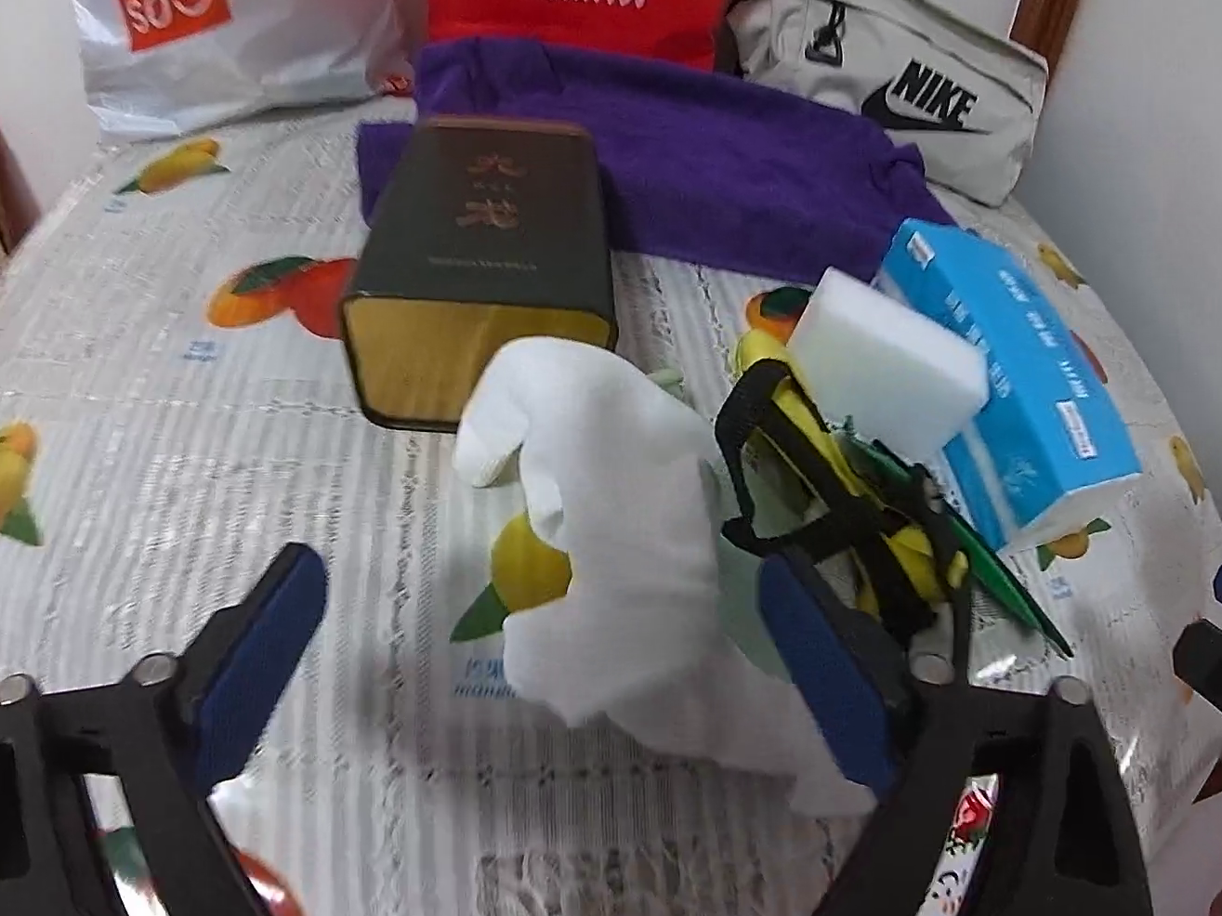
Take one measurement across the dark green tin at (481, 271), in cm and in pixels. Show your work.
Real span ≈ 8.0 cm
Opposite edges: (348, 284), (610, 260)
Apparent span = sqrt((610 - 348)^2 + (284 - 260)^2) = 263 px
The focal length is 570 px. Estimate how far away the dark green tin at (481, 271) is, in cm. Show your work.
Depth = focal length * real span / apparent span = 570 * 8.0 / 263 = 17.3 cm
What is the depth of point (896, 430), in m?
0.207
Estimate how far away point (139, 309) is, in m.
0.226
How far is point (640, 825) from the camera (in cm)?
12.4
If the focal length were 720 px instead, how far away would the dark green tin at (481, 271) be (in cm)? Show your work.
Depth = focal length * real span / apparent span = 720 * 8.0 / 263 = 21.9 cm
